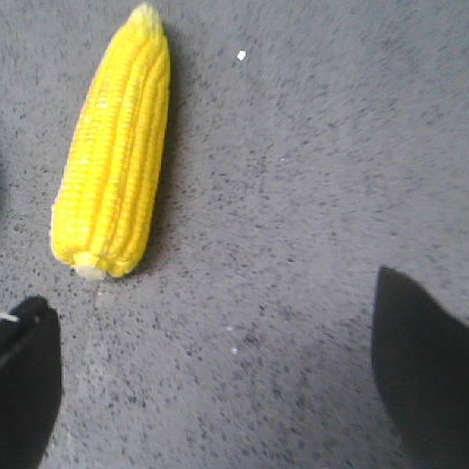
The side of the gripper that the corn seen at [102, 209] is on is the left.
The gripper's remaining advance to be level with the corn is 15.7 centimeters.
